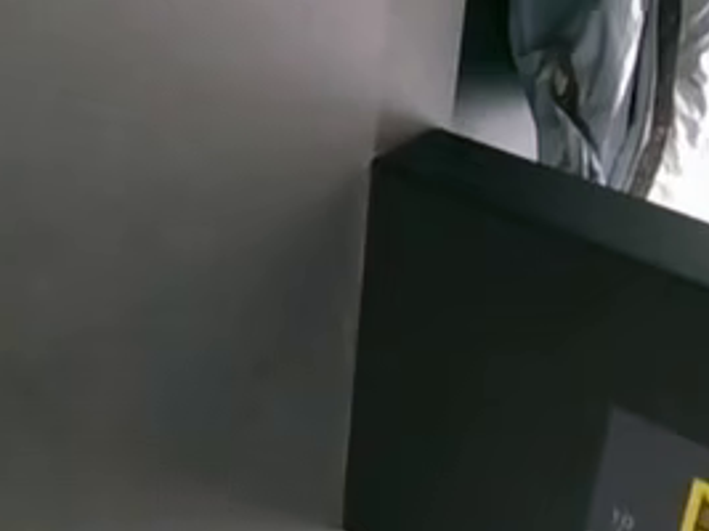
The range from the camera to pixel (699, 426) is thirty-three centimetres.
The camera sees pixel (556, 269) at a depth of thirty-four centimetres.
The straight-line distance between pixel (699, 426) and pixel (596, 272) is five centimetres.
From where the picture was taken, pixel (702, 327) is about thirty-one centimetres away.
Looking through the camera, pixel (596, 272) is about thirty-three centimetres away.
Straight-line distance, pixel (556, 269) to pixel (702, 327): five centimetres.
